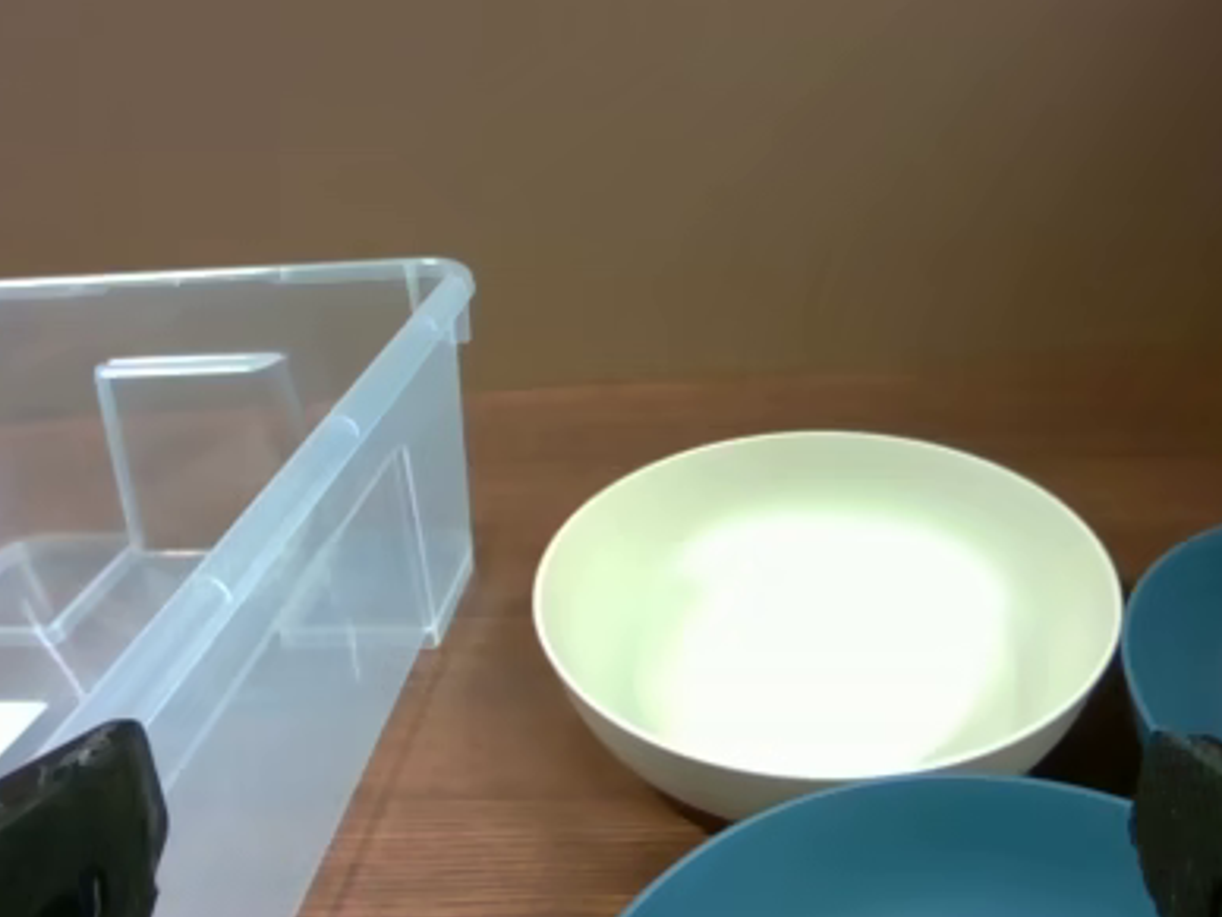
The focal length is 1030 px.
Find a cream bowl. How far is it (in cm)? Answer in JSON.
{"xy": [833, 603], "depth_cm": 42.0}
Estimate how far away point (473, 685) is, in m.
0.392
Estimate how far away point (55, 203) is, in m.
0.598
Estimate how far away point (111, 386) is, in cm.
44.0
